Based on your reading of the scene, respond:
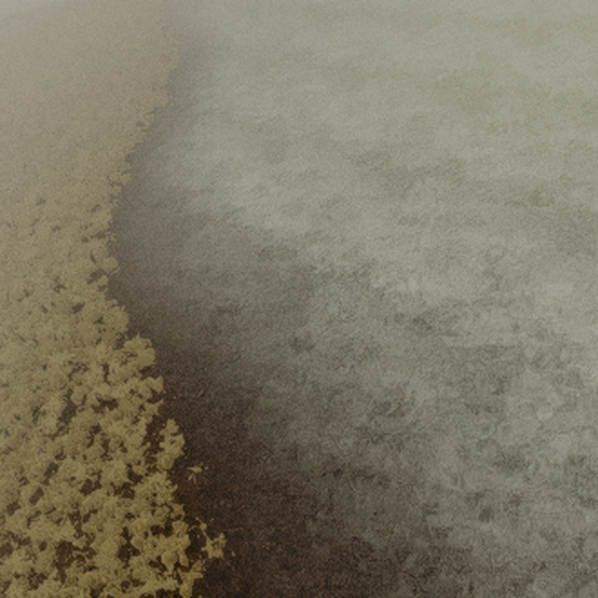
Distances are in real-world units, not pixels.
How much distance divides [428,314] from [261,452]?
16.9 ft

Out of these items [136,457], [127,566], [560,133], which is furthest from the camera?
[560,133]

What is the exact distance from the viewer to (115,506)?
12419 mm

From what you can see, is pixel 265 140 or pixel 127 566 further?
pixel 265 140

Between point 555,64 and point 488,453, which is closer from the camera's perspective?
point 488,453

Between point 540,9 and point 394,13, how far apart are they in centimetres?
638

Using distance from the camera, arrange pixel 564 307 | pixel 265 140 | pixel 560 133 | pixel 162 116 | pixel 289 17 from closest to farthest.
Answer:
pixel 564 307, pixel 560 133, pixel 265 140, pixel 162 116, pixel 289 17

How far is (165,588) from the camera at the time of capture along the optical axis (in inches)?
437

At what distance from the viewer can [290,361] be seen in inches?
569

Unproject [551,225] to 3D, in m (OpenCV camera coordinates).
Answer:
(6.56, -2.07, 16.11)

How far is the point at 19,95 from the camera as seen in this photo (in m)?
28.4

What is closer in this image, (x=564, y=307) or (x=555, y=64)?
(x=564, y=307)

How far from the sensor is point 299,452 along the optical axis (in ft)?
42.4

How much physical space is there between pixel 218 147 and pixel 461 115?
8879 millimetres

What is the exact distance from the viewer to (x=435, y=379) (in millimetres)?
13578

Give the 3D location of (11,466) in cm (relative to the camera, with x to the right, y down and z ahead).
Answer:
(-662, 377, 1343)

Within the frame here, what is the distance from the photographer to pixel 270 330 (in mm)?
15176

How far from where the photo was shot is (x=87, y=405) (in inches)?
569

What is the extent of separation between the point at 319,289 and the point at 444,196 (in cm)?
497

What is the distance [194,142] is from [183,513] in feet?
47.7

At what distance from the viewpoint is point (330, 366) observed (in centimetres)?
1419

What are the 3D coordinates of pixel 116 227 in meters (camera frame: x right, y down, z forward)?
(-6.30, -2.48, 19.27)

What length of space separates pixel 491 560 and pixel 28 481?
31.6 ft
